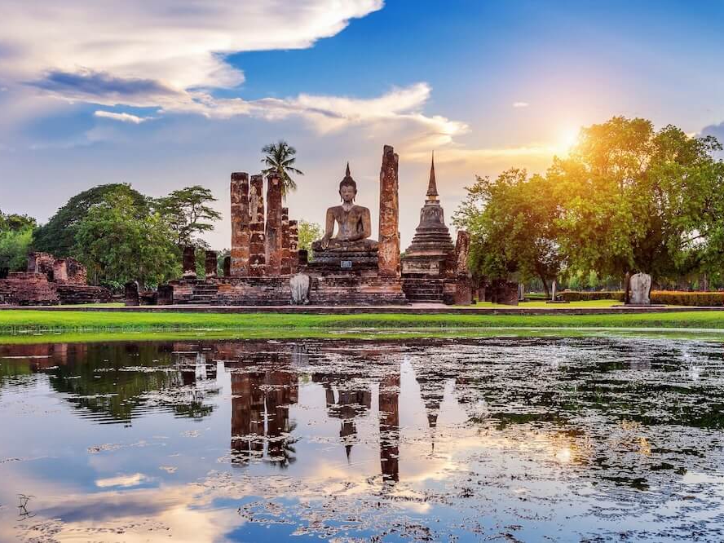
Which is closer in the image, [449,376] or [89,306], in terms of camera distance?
[449,376]

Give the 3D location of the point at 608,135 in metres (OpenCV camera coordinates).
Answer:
(13.45, -7.41, 45.11)

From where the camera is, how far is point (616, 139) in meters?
44.8

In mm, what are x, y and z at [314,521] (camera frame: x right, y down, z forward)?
(-274, 1433, 4720)

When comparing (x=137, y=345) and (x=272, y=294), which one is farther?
(x=272, y=294)

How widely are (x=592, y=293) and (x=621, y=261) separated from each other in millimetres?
5617

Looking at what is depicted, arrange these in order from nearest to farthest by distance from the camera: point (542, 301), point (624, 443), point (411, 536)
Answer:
point (411, 536) → point (624, 443) → point (542, 301)

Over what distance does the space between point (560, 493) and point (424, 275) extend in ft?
107

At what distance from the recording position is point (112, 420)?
7.99 m

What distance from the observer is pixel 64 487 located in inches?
216

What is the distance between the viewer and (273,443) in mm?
6854

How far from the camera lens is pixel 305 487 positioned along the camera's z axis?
214 inches

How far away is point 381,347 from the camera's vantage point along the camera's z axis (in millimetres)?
16381

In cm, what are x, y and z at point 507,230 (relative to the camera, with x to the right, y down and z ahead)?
(1004, -284, 5698)

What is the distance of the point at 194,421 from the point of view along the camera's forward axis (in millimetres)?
7878

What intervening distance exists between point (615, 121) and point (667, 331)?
83.5 ft

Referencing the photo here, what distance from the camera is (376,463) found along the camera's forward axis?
20.1 feet

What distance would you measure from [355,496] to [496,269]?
54975 mm

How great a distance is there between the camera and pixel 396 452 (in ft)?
21.3

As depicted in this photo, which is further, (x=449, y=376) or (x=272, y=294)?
(x=272, y=294)

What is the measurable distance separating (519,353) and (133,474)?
10405mm

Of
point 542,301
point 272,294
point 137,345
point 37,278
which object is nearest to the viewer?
point 137,345

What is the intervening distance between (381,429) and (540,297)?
55739 mm
